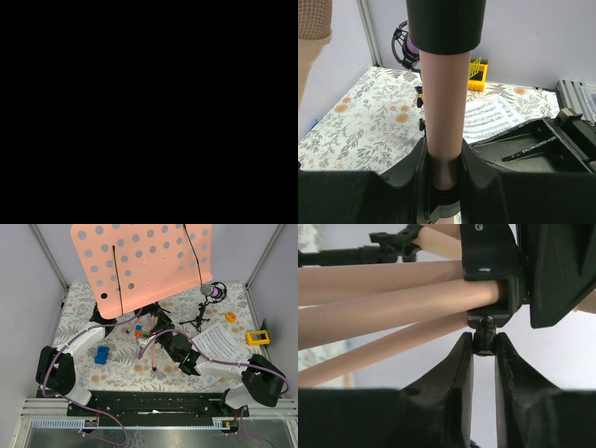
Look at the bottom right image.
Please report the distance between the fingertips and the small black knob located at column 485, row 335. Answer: 0.022 meters
